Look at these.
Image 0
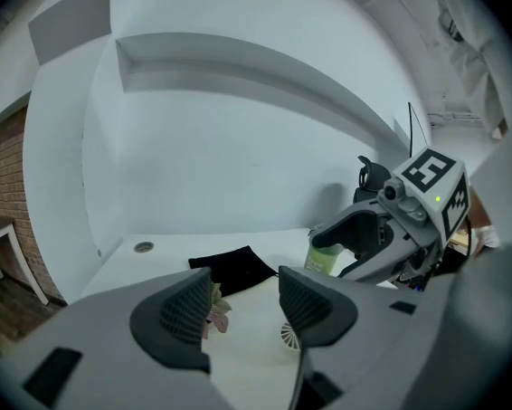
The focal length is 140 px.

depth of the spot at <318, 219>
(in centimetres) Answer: 81.5
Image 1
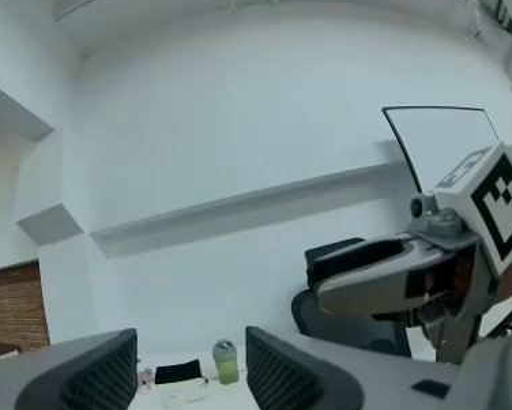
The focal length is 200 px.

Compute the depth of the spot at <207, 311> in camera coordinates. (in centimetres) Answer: 96.3
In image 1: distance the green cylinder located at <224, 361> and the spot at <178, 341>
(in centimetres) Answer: 48.5
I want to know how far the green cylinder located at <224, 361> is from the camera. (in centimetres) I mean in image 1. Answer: 57.2
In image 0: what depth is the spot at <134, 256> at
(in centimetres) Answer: 30.9
